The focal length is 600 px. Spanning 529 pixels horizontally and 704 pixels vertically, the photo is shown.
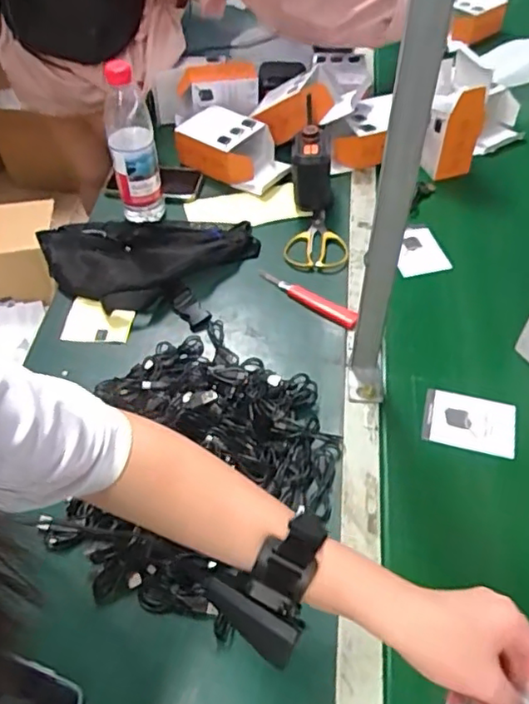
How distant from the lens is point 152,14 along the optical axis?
105.7 centimetres

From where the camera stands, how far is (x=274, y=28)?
1045mm

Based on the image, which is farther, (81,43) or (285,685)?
(81,43)

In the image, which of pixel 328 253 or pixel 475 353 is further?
pixel 328 253

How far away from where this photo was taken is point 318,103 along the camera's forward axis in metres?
0.96

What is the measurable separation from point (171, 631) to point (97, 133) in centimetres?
104.6

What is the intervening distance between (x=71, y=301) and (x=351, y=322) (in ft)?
1.22

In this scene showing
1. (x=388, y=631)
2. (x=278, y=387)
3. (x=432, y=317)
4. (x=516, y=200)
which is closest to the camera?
(x=388, y=631)

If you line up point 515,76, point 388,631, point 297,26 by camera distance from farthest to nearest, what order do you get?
point 515,76 → point 297,26 → point 388,631

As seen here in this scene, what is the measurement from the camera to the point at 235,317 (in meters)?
0.78

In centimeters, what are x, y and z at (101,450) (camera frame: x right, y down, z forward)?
(-9.5, 5.8, 35.2)

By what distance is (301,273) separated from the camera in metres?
0.83

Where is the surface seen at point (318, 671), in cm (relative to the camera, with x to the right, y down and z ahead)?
(4.7, 27.8, 52.2)

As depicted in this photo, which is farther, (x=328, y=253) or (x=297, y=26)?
(x=297, y=26)

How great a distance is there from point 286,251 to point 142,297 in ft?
0.72

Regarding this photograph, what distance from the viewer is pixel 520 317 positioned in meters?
0.76

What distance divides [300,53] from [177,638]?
0.98 meters

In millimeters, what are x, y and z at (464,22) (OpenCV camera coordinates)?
(392, -646, 1179)

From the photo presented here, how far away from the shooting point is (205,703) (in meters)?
0.51

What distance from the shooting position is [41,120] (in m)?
1.71

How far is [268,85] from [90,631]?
3.072ft

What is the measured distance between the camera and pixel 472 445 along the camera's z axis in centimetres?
66.8

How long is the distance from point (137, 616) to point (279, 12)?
0.95m
